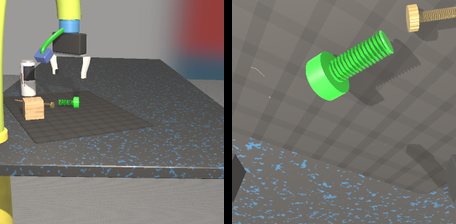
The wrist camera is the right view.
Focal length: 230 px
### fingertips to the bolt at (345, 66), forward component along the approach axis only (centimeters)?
8.3 centimeters.

